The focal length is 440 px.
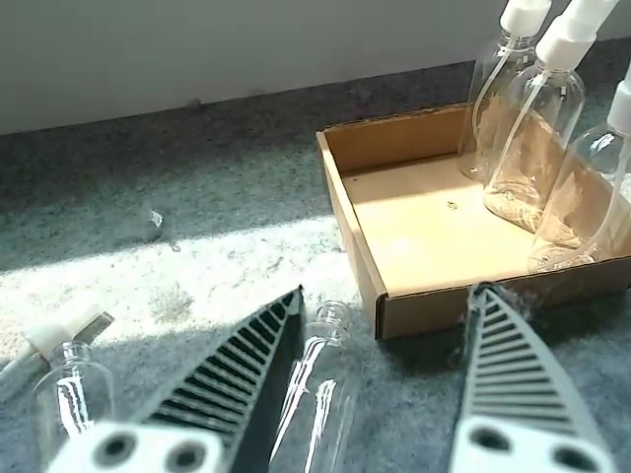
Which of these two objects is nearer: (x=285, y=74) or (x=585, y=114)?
(x=585, y=114)

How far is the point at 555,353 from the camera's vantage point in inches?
9.12

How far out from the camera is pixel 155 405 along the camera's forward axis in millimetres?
88

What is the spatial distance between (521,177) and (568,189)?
0.040 metres

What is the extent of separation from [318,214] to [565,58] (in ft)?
0.562

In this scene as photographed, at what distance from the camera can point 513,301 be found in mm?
238

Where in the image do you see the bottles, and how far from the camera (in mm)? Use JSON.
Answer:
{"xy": [532, 148], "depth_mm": 281}

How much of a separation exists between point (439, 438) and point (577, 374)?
7.8 cm

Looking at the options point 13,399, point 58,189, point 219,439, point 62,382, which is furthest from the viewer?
point 58,189

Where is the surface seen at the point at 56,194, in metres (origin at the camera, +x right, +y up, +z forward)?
(-0.206, 0.033, 0.357)

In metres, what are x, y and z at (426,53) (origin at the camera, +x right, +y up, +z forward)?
(0.110, 0.181, 0.444)

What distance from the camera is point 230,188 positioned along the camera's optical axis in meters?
0.346

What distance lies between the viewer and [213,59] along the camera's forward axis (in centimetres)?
41.2

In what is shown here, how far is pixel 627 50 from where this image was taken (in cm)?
45.2

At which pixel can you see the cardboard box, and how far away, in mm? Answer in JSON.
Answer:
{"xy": [424, 301], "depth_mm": 219}

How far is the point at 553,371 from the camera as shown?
91 millimetres

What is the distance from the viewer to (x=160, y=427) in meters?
0.082

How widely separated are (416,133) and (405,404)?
19.9cm

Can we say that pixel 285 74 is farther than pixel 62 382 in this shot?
Yes
